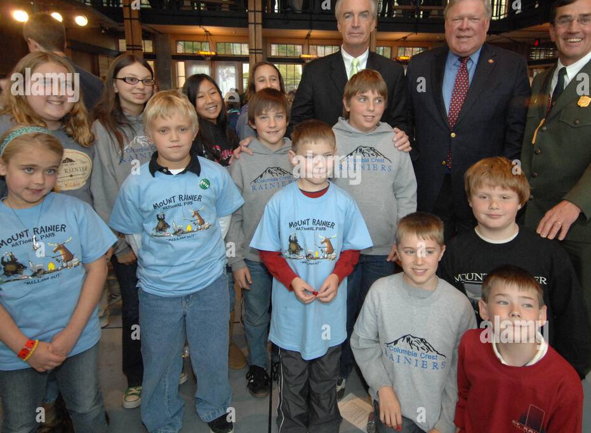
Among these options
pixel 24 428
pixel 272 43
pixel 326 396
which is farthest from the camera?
pixel 272 43

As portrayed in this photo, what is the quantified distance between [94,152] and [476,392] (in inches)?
87.0

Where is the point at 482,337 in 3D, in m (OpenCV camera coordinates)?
(0.77, 0.49, 1.68)

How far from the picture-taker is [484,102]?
248 centimetres

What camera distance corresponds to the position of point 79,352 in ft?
6.29

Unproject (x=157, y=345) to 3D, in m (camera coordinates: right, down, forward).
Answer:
(-0.67, 0.63, 2.15)

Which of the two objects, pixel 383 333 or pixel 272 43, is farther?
pixel 272 43

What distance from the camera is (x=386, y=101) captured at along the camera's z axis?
2409 mm

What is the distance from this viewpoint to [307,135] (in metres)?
2.04

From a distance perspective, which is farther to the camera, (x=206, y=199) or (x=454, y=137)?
(x=454, y=137)

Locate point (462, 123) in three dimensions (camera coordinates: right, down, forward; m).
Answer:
(1.05, -0.58, 2.51)

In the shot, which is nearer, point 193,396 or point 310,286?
point 310,286

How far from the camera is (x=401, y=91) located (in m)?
2.74

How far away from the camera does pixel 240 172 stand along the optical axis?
2.54 meters

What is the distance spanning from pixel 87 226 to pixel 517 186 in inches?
77.2

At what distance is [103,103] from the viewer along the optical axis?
7.88ft

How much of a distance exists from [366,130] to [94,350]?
5.80 feet

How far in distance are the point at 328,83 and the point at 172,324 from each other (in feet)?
5.88

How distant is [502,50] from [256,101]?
5.31 feet

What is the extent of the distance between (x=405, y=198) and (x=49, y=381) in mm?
2066

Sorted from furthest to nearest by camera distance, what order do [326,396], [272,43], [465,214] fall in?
[272,43]
[465,214]
[326,396]

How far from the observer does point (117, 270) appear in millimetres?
2495

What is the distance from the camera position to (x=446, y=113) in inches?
102
